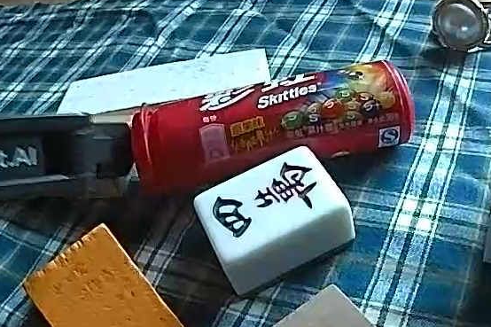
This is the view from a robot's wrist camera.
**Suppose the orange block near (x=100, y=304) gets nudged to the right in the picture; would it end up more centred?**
Yes

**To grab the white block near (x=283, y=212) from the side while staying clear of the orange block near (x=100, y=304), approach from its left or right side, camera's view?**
Right

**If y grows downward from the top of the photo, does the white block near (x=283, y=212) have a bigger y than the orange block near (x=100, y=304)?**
No

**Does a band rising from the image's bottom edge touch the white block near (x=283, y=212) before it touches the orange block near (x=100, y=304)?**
No

